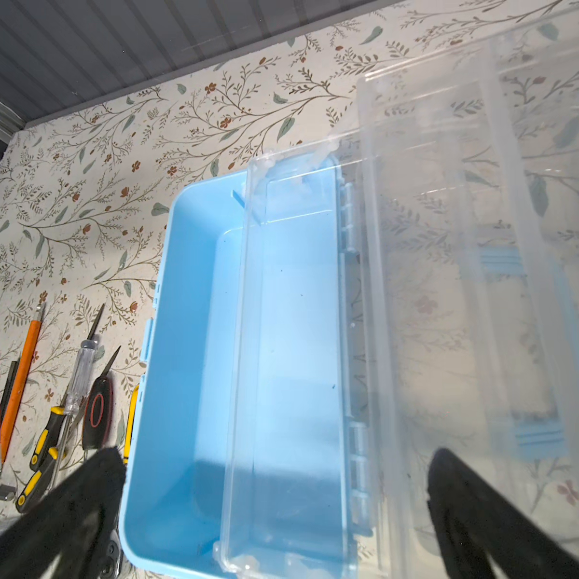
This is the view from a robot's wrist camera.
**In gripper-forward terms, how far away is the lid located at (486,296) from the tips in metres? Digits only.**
0.143

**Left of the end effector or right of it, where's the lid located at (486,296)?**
right

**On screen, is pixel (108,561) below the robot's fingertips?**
yes

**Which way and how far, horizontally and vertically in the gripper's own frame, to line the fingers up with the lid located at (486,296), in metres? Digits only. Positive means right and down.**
(0.156, 0.027)

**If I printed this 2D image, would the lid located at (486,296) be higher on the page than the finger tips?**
yes

